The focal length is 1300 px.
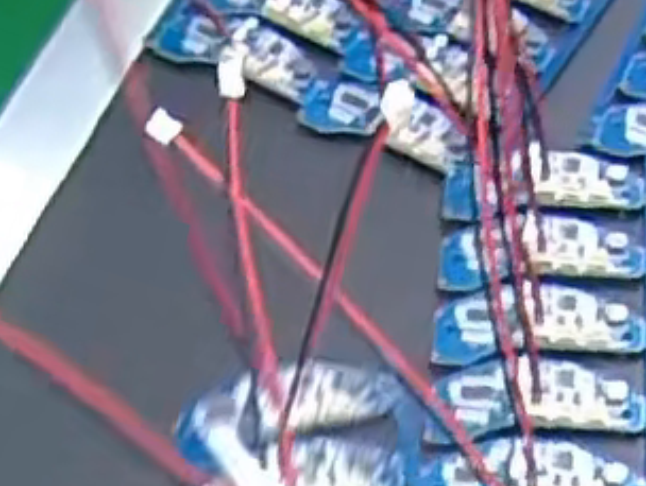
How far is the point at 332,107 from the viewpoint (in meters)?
0.459

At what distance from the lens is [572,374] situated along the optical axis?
39.0 centimetres

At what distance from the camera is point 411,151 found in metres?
0.442

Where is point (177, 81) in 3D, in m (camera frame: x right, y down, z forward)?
(-0.053, -0.059, 0.481)

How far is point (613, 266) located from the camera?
0.408m

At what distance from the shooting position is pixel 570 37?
0.458m

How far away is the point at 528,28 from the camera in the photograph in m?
0.461

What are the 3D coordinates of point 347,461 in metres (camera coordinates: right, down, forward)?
(0.007, 0.065, 0.385)

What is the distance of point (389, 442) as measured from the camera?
38.7 cm

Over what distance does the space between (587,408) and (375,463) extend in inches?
2.58

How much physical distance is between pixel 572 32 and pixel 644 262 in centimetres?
9.7

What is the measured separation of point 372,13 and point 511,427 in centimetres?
17.2

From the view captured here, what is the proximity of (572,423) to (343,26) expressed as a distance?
0.175m

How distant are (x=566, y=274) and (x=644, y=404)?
1.95 inches

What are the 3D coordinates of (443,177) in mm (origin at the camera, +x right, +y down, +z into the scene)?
(41, -23, 441)

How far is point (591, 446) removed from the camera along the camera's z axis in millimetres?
379

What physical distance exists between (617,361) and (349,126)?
12.8cm

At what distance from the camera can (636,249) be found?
1.344ft

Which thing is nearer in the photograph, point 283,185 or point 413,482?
point 413,482
